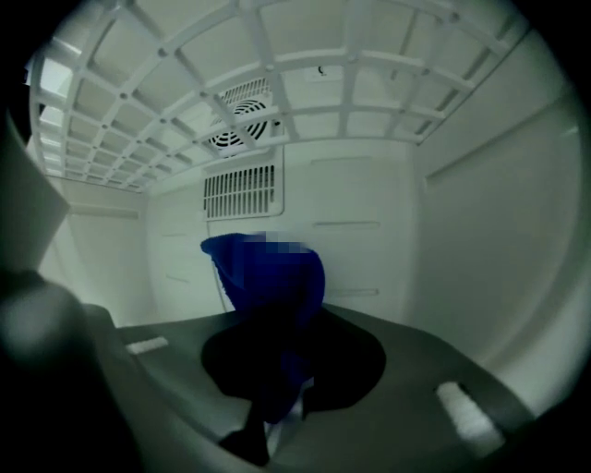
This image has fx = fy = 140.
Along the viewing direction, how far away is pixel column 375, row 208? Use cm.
11.1 centimeters.
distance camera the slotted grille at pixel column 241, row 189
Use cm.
13.5 centimeters.
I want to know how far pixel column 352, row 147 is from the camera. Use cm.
11.1 centimeters.
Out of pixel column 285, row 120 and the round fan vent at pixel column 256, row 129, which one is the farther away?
The round fan vent at pixel column 256, row 129.
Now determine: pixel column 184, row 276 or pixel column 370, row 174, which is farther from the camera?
Pixel column 184, row 276.
